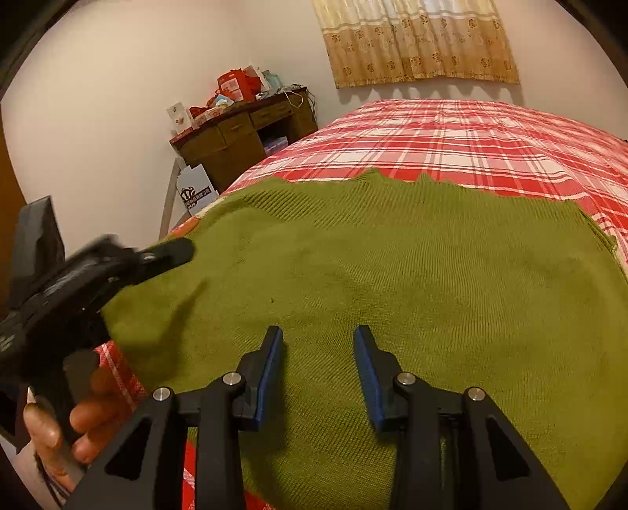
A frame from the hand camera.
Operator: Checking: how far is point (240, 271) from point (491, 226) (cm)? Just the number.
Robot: 20.2
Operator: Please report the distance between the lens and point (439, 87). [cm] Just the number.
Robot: 128.1
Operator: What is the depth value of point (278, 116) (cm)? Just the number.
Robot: 161.5
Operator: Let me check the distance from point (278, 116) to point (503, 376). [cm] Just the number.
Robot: 202.8
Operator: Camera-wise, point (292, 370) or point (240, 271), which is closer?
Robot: point (292, 370)
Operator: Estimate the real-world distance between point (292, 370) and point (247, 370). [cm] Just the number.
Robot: 3.2
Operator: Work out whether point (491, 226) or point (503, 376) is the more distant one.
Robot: point (491, 226)
